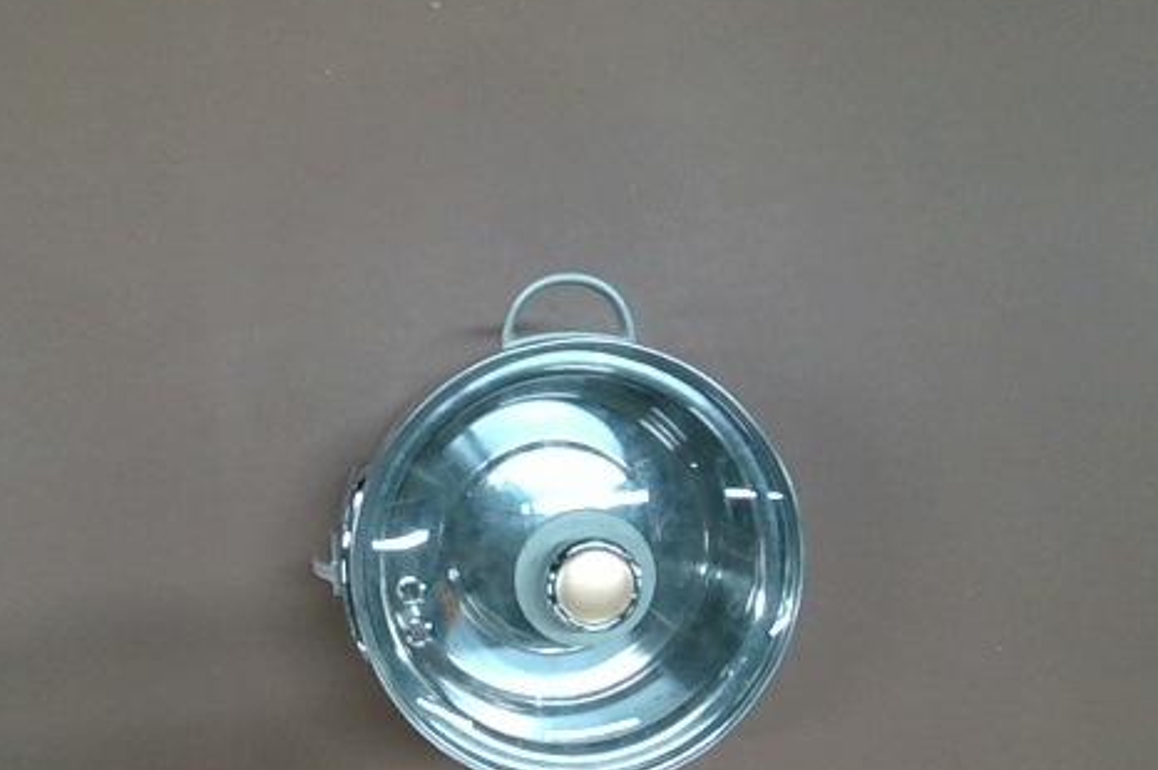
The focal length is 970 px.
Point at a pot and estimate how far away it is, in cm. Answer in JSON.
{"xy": [560, 565], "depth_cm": 46.9}
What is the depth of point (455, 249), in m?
0.62
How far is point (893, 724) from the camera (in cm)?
66.8
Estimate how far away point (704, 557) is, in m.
0.59
